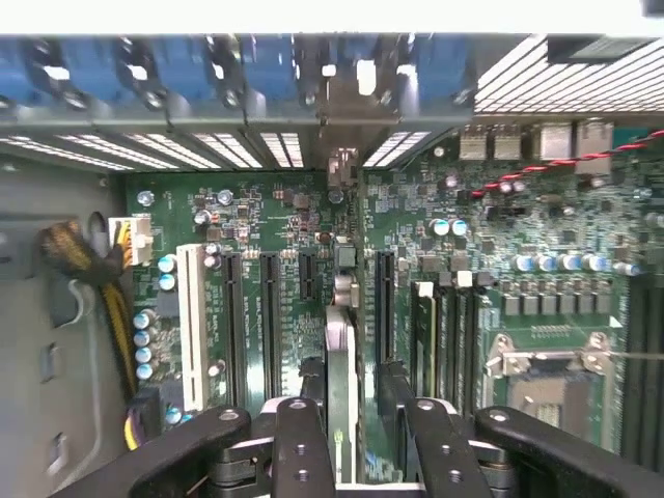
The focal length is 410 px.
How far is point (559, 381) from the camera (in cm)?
23.1
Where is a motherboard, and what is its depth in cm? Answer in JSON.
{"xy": [494, 287], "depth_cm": 22.6}
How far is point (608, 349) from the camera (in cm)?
23.1
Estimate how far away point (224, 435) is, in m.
0.092
